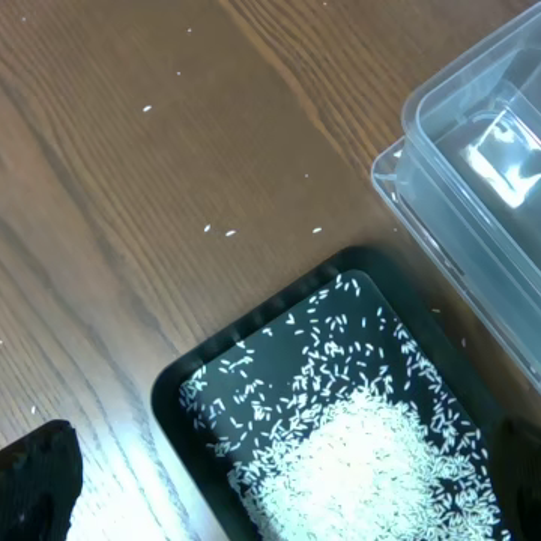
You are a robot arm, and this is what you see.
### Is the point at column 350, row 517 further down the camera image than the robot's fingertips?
Yes.

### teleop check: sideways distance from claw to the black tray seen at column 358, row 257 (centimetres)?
In the left-right direction, the black tray seen at column 358, row 257 is displaced from the claw by 6.0 cm right.

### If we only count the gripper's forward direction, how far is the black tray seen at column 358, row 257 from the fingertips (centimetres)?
Counting only the direction the gripper points, the black tray seen at column 358, row 257 is ahead of the jaw tips by 26.9 cm.

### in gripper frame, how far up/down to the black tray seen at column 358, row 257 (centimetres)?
In the gripper's own frame, the vertical correction needed to align with the black tray seen at column 358, row 257 is 8.3 cm down.

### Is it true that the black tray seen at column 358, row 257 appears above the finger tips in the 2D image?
Yes.

